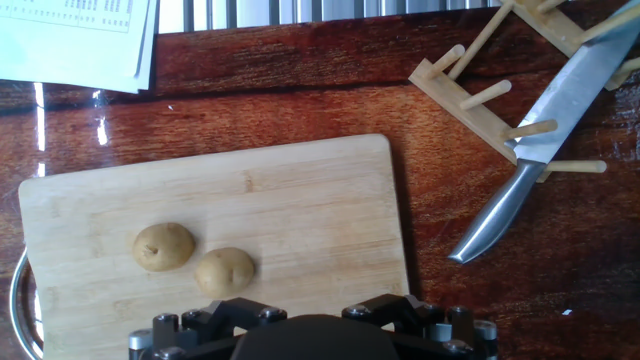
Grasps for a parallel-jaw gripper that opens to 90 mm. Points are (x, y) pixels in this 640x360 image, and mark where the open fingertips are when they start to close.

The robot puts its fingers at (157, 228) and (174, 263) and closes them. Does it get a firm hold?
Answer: No

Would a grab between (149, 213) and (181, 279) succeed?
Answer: Yes

